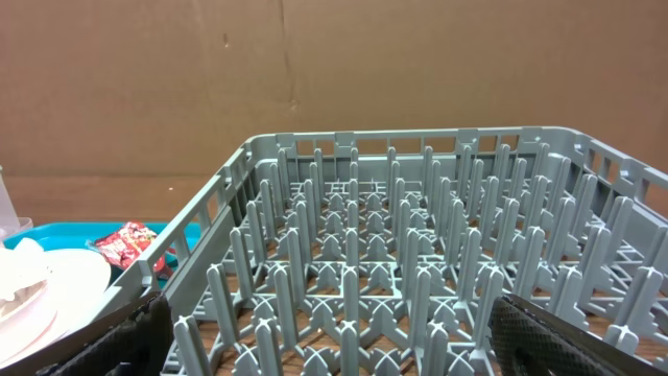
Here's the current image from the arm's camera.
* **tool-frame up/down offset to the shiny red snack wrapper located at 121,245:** down: 16.4 centimetres
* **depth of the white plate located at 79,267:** 37.5 centimetres
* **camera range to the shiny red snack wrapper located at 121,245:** 40.8 centimetres
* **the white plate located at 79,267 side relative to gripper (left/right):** left
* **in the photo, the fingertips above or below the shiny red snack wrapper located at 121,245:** below
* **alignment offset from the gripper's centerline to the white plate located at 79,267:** left: 28.3 centimetres, down: 16.8 centimetres
